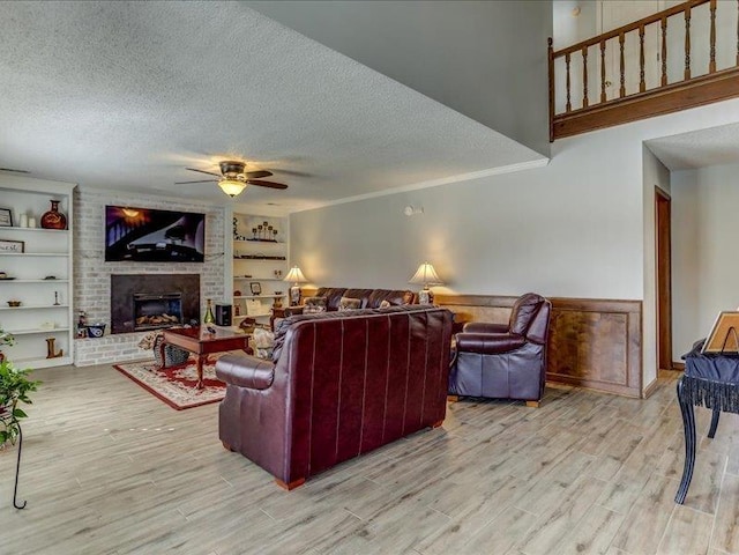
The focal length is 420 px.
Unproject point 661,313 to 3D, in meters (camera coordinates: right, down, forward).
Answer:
(3.56, 0.44, 5.11)

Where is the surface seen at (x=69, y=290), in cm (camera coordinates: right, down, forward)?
(-407, 18, 567)

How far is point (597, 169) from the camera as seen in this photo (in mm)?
4359

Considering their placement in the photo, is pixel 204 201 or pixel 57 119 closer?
pixel 57 119

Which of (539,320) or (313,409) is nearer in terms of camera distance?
(313,409)

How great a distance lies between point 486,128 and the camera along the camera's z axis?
3.71m

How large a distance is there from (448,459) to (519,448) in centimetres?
56

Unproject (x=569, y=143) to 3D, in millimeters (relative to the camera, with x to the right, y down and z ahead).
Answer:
(2189, -1457, 4566)

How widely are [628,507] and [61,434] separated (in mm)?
3864

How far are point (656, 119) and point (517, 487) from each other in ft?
12.0

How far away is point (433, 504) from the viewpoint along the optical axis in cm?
222

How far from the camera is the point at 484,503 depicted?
223cm

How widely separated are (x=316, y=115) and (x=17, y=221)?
4.73 metres

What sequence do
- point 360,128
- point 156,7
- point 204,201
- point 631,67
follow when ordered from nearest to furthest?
1. point 156,7
2. point 360,128
3. point 631,67
4. point 204,201

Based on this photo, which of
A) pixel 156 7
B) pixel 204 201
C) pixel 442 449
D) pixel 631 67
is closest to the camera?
pixel 156 7

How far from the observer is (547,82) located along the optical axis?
15.4ft

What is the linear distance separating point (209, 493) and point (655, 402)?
12.8 ft

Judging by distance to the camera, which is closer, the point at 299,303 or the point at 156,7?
the point at 156,7

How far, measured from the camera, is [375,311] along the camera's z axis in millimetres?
2738

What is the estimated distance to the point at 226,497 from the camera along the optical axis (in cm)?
230

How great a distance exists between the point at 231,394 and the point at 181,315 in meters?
4.61

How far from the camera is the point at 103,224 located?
6105 mm

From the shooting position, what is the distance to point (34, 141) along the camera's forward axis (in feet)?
12.7
